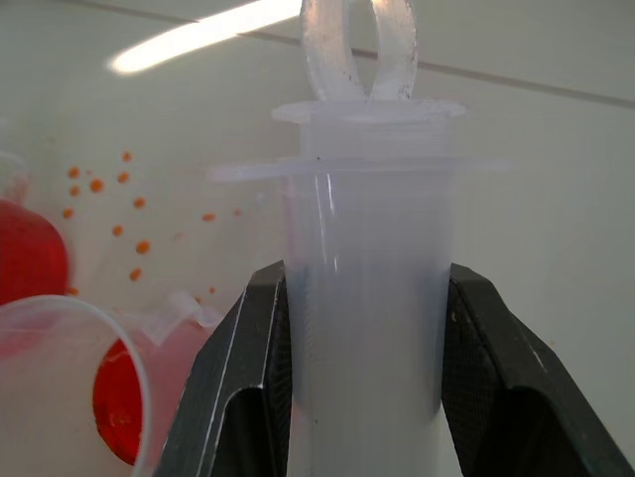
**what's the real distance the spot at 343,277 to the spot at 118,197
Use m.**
Looks like 0.204 m.

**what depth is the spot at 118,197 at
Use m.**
Approximately 0.234 m.

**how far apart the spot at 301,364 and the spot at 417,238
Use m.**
Close to 0.034 m.

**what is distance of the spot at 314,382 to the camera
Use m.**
I'd say 0.079 m.

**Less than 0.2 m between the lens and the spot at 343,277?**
yes

